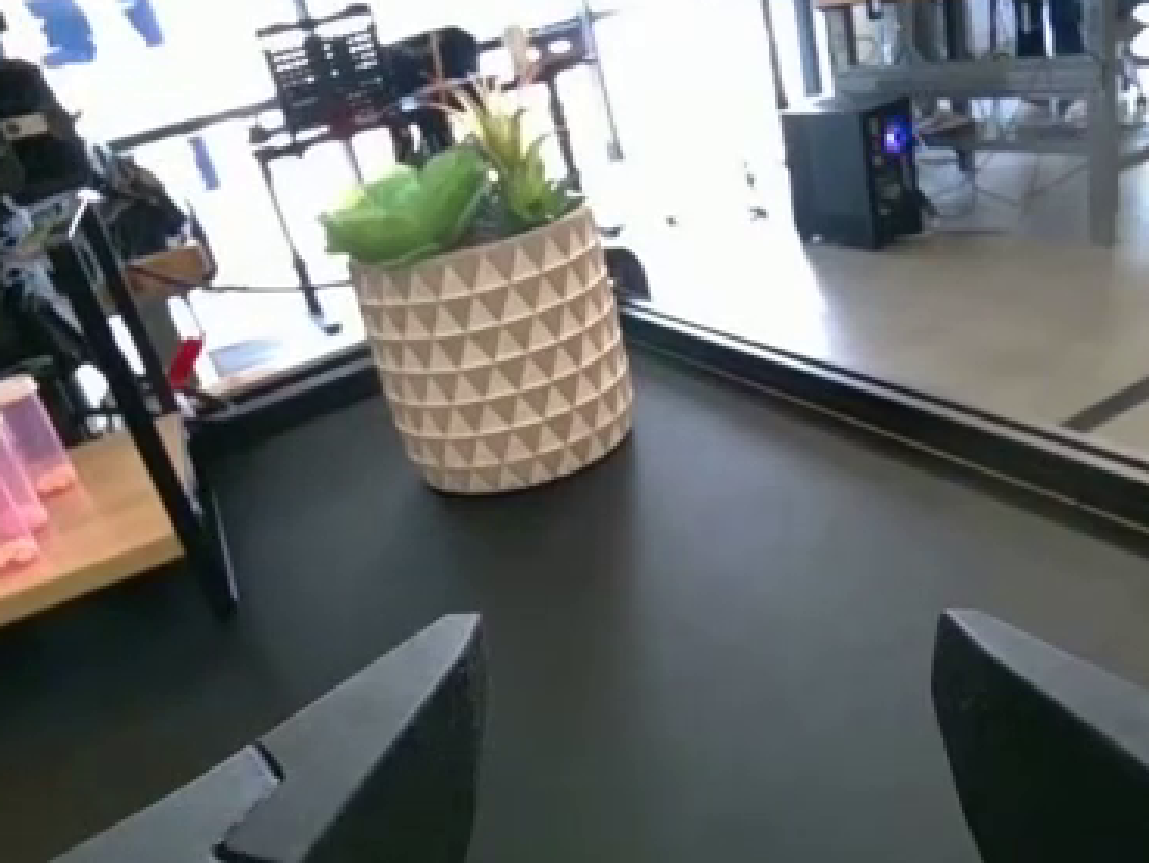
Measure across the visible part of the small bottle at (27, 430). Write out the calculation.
True span ≈ 6.4 cm
Endpoints: (3, 382), (59, 494)
Span in the image = √((59 − 3)² + (494 − 382)²) = 125 px
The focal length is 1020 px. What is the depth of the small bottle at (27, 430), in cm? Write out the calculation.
Depth = focal length × true span / span in the image = 1020 × 6.4 / 125 = 52.2 cm
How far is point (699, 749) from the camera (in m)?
0.326
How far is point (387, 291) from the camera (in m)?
0.481
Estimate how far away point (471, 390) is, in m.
0.493
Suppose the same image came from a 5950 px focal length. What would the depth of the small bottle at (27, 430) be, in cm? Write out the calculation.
Depth = focal length × true span / span in the image = 5950 × 6.4 / 125 = 304.6 cm
